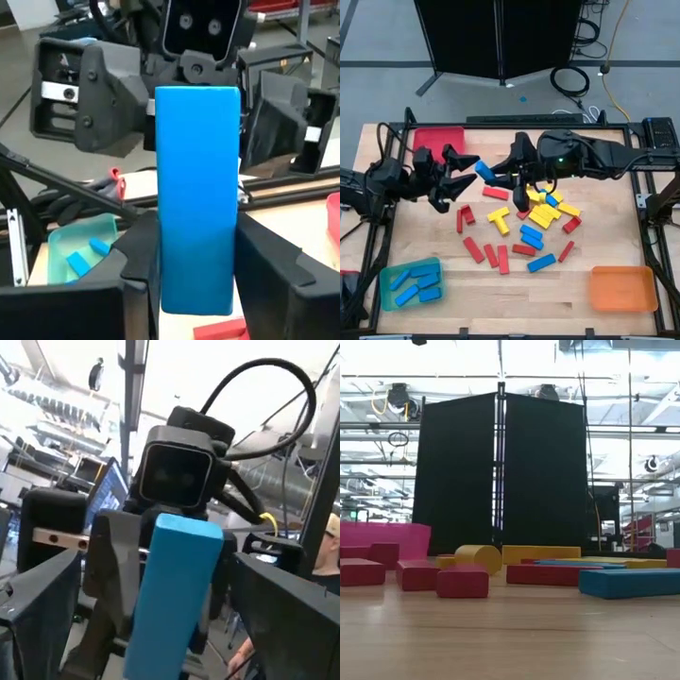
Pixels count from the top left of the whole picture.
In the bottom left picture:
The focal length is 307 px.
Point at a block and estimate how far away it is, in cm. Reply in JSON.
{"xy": [173, 590], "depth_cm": 11.7}
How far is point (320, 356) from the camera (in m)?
2.55
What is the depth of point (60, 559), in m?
0.09
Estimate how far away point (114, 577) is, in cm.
15.8
